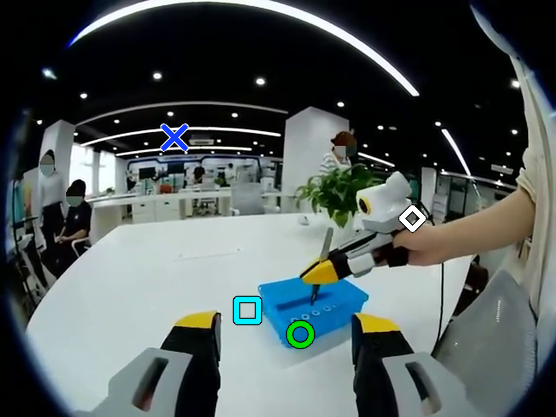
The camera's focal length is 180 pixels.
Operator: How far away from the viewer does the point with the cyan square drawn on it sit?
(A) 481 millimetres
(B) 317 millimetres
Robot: B
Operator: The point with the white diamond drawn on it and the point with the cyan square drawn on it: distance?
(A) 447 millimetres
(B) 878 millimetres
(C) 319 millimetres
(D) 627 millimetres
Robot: C
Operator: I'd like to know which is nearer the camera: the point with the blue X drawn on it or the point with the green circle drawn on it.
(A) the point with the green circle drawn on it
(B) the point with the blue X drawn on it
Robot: A
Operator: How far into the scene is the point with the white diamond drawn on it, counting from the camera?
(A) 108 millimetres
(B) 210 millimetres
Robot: B
